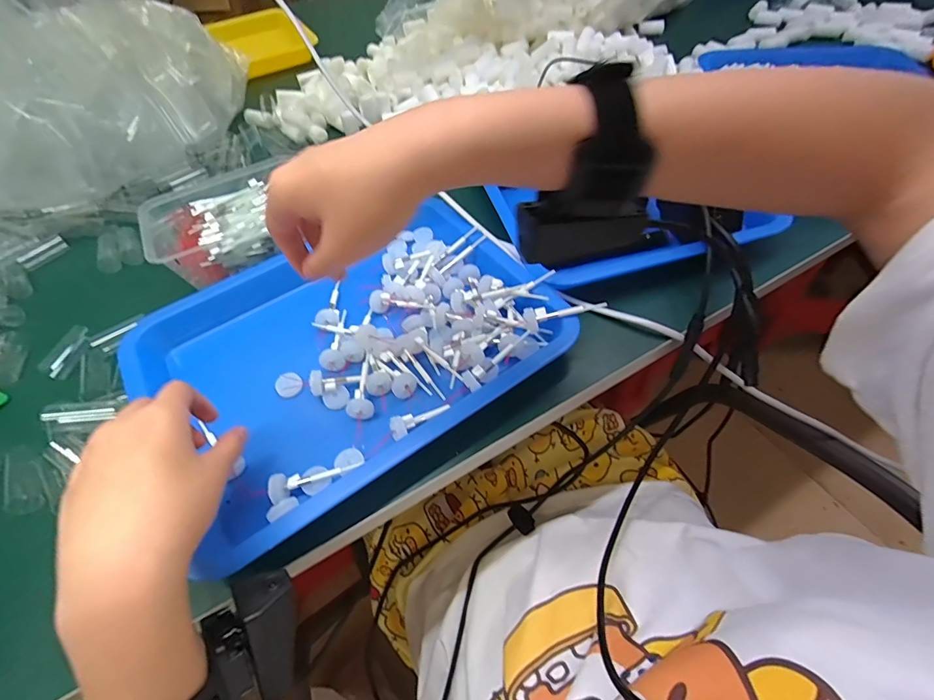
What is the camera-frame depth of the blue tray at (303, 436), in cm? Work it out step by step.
Edges: (192, 577), (577, 317)
Real size across the view ~ 41.4 cm
Size in the image = sqrt((577 - 192)**2 + (577 - 317)**2) = 465 px
Focal length ~ 440 px
Depth = focal length * real size / size in the image = 440 * 41.4 / 465 = 39.2 cm
